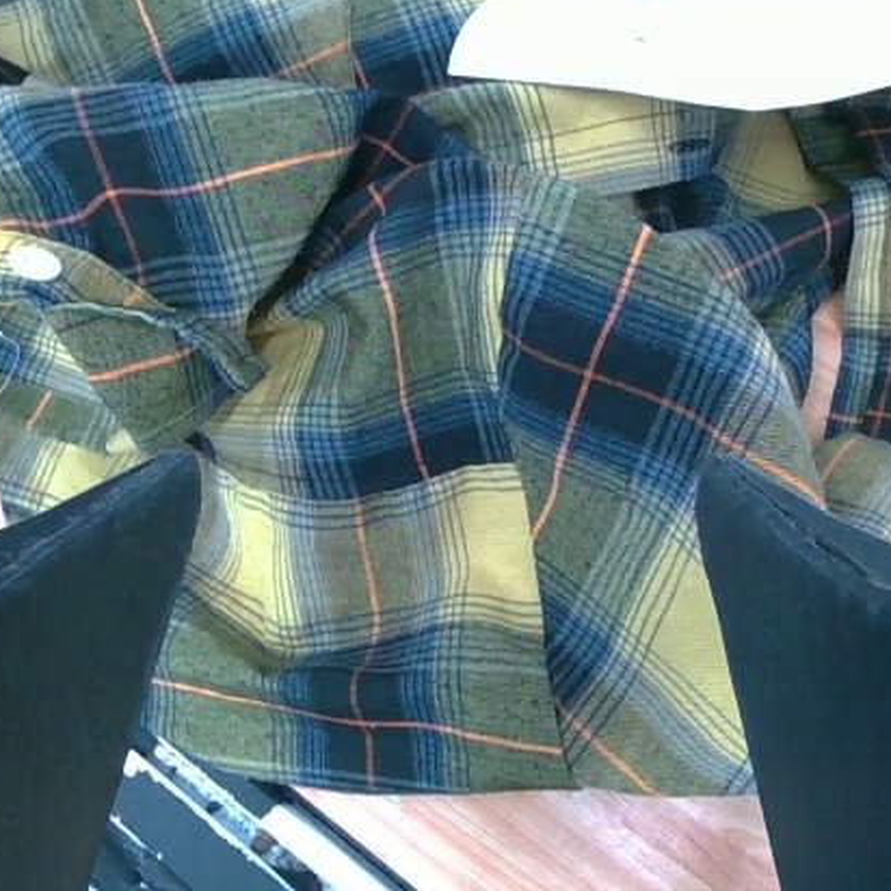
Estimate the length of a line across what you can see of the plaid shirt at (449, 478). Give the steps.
Physical span ≈ 22.9 cm
Endpoints: (417, 788), (491, 83)
Span in pixels = sqrt((491 - 417)^2 + (788 - 83)^2) = 709 px
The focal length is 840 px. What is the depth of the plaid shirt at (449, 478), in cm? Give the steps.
Distance = focal length * physical span / span in pixels = 840 * 22.9 / 709 = 27.1 cm
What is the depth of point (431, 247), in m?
0.253
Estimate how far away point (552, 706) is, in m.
0.246
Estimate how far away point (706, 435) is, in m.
0.224
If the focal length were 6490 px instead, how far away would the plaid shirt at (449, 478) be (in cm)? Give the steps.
Distance = focal length * physical span / span in pixels = 6490 * 22.9 / 709 = 209.6 cm
